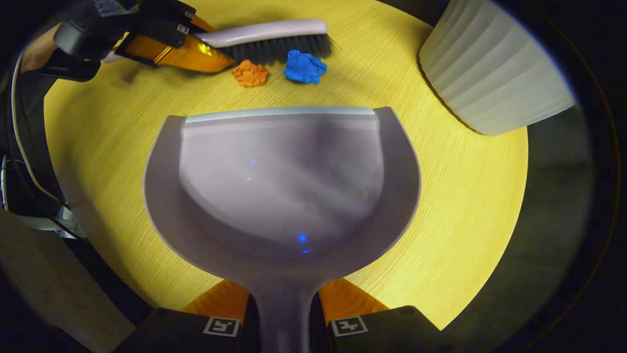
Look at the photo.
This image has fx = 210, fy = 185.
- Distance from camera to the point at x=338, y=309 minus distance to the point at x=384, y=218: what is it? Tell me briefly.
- I'd say -61 mm.
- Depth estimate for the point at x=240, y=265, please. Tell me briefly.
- It's about 122 mm away.
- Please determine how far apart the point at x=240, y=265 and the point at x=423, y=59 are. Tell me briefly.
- Approximately 336 mm.
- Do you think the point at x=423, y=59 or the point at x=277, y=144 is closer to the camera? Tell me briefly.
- Should be the point at x=277, y=144.
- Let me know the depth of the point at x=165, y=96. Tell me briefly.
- 183 mm or so.
